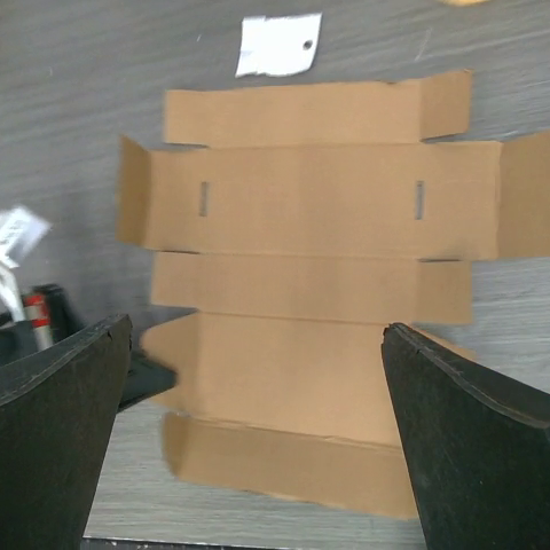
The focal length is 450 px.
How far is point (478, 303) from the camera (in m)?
0.33
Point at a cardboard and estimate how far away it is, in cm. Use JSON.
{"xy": [282, 415], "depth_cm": 35.7}
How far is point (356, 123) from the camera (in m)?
0.36
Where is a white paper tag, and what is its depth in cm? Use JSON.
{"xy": [277, 45], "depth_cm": 37.1}
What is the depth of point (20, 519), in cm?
8.3
